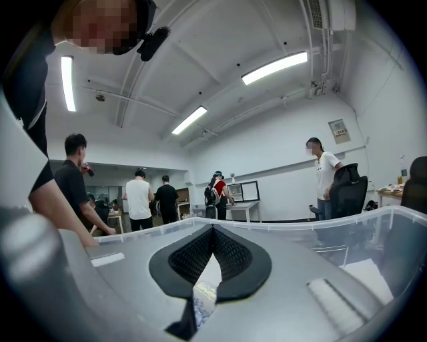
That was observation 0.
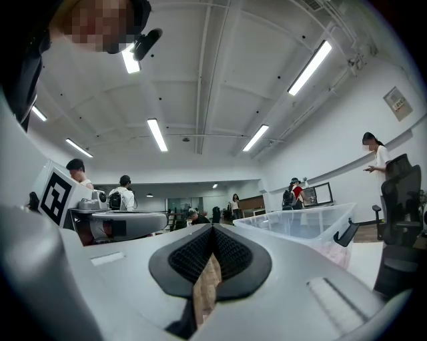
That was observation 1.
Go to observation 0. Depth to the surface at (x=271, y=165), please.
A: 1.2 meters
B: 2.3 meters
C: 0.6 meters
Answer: B: 2.3 meters
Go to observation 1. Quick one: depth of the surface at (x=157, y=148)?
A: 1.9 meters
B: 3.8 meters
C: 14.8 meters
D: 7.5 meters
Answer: B: 3.8 meters
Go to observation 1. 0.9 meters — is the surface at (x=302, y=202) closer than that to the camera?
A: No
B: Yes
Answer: A: No
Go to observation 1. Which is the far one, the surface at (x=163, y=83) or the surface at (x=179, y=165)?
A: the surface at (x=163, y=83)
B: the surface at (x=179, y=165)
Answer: B: the surface at (x=179, y=165)
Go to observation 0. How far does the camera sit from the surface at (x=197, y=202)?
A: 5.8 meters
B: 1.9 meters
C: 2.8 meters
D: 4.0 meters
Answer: D: 4.0 meters
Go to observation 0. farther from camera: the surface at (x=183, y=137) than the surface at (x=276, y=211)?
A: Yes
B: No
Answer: A: Yes
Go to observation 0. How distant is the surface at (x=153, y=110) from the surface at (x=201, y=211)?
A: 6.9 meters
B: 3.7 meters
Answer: B: 3.7 meters
